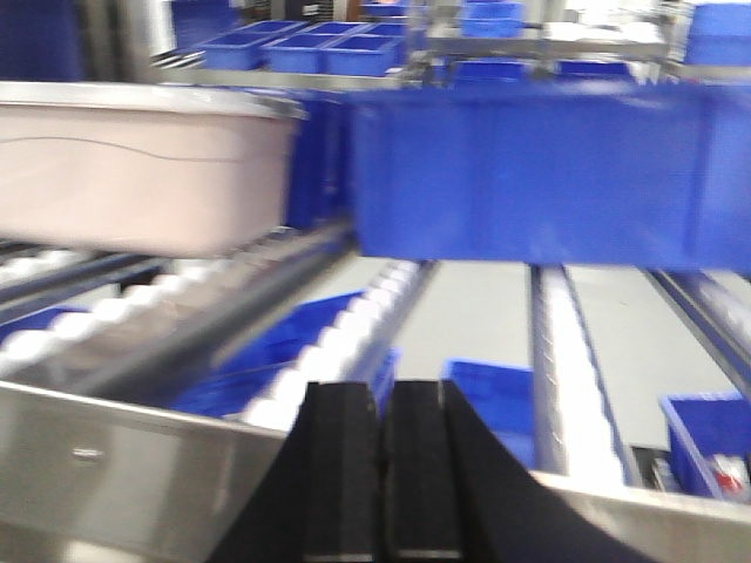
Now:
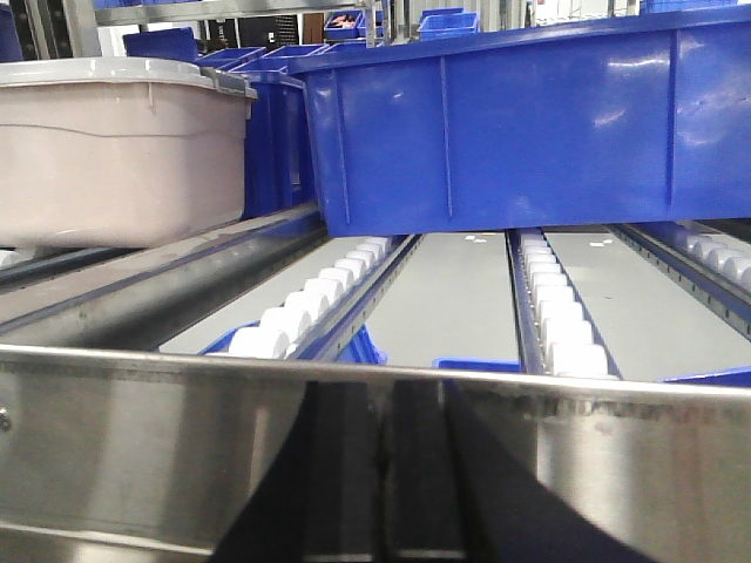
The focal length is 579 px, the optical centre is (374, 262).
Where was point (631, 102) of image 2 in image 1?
[659, 157]
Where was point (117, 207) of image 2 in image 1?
[174, 222]
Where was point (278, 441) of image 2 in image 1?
hidden
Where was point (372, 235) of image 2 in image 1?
[405, 259]
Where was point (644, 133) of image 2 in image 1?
[670, 187]
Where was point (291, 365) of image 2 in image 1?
hidden
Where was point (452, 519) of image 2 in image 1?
on the gripper
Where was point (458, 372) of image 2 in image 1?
hidden
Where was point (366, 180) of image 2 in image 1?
[402, 207]
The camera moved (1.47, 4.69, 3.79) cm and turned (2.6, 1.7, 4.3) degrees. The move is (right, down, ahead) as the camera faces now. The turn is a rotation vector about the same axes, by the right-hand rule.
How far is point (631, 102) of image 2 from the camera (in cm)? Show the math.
Same point in image 1: (659, 157)
Lens distortion: small
With the camera's turn undone = (659, 157) rotated by (-2.6, -1.7, -4.3) degrees = (628, 165)
Parallax in y = 165 - 102 = 63 px
Pixels from centre = 165 - 262 = -97 px
Depth = (focal length × move down - pixels from centre × move ahead) / parallax = (579 × 4.69 - (-97) × 3.79) / 63 = (2715.51 - (-367.63)) / 63 = 3083.14 / 63 = 48.9 cm
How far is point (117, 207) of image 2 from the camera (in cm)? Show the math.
Same point in image 1: (174, 222)
Lens distortion: small
With the camera's turn undone = (174, 222) rotated by (-2.6, -1.7, -4.3) degrees = (153, 264)
Parallax in y = 264 - 207 = 57 px
Pixels from centre = 264 - 262 = 2 px
Depth = (focal length × move down - pixels from centre × move ahead) / parallax = (579 × 4.69 - 2 × 3.79) / 57 = (2715.51 - 7.58) / 57 = 2707.93 / 57 = 47.5 cm
